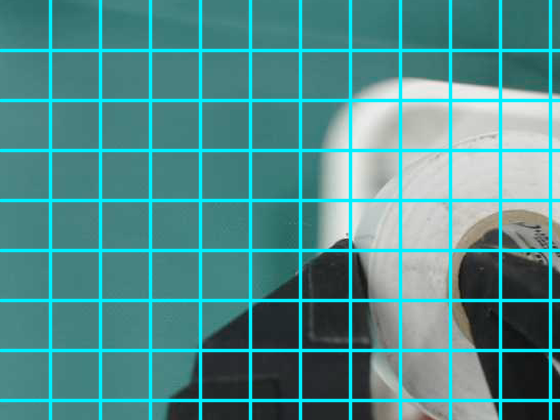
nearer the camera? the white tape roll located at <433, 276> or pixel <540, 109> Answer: the white tape roll located at <433, 276>
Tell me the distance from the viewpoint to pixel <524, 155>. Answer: 14.5 centimetres
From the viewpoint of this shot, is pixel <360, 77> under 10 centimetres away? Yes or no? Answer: no
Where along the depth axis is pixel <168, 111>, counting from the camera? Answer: 24.9 centimetres
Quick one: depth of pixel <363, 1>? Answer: 28.1 centimetres
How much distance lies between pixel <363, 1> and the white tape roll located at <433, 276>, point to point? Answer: 17.2 centimetres
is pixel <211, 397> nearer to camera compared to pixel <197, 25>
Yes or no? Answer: yes
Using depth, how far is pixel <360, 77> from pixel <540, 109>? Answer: 7.1 centimetres
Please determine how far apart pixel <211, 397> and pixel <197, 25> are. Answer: 20.7 centimetres
